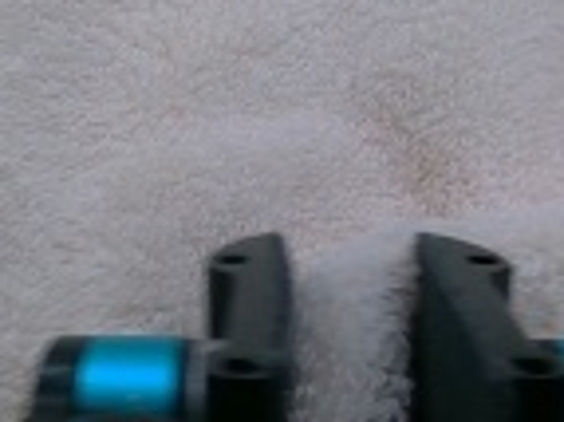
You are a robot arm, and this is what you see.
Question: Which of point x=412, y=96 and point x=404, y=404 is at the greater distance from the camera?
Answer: point x=412, y=96

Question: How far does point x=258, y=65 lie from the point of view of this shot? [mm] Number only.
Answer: 151

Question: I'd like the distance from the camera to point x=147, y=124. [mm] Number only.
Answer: 143

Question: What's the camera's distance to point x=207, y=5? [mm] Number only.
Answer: 158

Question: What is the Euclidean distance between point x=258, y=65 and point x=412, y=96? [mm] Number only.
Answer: 27

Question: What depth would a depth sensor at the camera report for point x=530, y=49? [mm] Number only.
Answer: 155

